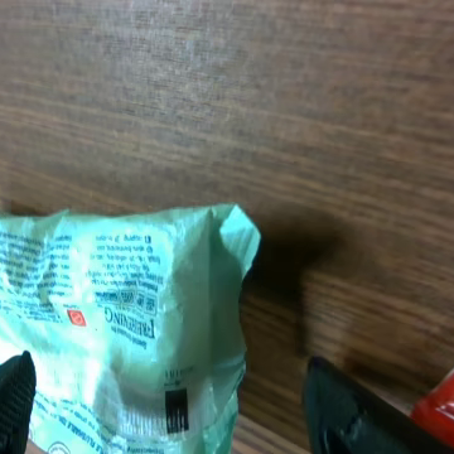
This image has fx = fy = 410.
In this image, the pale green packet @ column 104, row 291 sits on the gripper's left.
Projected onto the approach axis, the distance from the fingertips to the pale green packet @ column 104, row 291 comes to 0.8 centimetres.
